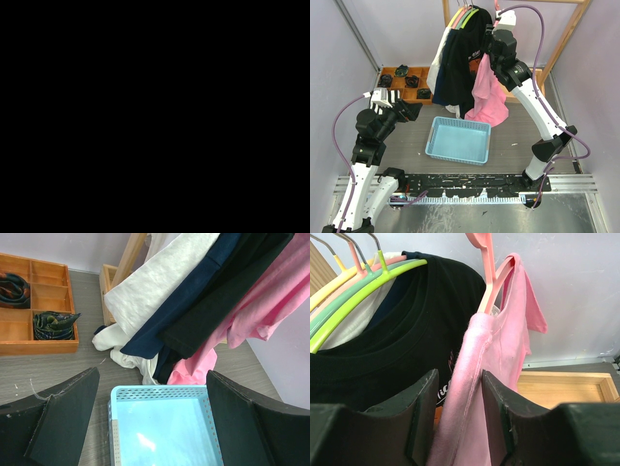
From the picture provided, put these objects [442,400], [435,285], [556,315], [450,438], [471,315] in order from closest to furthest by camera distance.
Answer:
[450,438] < [435,285] < [442,400] < [471,315] < [556,315]

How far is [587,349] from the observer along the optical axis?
2.088 feet

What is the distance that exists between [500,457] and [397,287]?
231 millimetres

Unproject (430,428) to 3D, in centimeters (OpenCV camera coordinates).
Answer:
(-1.9, 4.5, 11.1)

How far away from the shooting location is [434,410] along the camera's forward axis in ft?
0.42

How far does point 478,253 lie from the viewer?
392 mm

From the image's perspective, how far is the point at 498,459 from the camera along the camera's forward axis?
0.269ft

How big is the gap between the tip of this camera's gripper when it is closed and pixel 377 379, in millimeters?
94

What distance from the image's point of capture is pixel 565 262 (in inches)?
15.91

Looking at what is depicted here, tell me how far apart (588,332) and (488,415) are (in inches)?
23.64

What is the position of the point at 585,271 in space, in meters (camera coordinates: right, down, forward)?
(0.272, -0.179, 0.418)

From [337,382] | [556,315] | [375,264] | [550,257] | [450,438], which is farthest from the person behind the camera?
[556,315]

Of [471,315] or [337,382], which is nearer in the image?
[337,382]

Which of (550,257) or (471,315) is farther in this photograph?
(550,257)

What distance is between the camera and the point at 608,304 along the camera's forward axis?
0.49 metres

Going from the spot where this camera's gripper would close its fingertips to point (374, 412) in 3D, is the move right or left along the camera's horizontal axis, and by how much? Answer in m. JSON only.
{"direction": "left", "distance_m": 0.029}

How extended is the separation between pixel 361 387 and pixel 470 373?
10.6cm

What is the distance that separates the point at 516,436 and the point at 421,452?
5.3cm

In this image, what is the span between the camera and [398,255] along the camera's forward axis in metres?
0.25

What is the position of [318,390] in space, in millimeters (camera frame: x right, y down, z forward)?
(-112, 30, 146)

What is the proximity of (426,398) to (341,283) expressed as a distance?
0.18 metres

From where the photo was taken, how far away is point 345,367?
0.532ft

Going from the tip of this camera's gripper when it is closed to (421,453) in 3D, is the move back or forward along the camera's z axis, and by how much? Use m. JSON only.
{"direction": "back", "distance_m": 0.061}

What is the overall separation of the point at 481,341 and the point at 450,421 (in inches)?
2.69

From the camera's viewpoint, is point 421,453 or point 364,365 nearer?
point 421,453

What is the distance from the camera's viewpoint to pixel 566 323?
1.786ft

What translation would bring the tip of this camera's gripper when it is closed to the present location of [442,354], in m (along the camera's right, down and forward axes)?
(-0.026, -0.014, 0.129)
